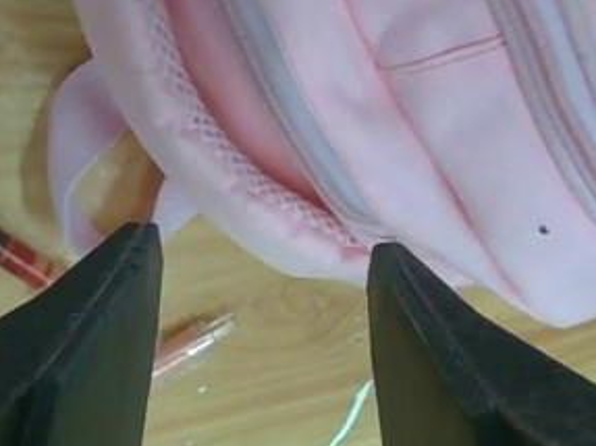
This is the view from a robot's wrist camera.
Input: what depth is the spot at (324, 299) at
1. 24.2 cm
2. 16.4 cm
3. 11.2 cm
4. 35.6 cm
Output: 4
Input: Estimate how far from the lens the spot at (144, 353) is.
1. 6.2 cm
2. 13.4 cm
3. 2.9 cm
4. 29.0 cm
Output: 2
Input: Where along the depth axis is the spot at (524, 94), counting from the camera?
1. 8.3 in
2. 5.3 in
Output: 1
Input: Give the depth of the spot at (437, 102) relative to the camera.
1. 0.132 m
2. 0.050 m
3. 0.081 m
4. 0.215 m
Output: 4
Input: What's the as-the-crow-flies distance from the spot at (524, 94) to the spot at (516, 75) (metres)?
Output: 0.005 m
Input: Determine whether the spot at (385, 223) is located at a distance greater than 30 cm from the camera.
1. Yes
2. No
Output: 2
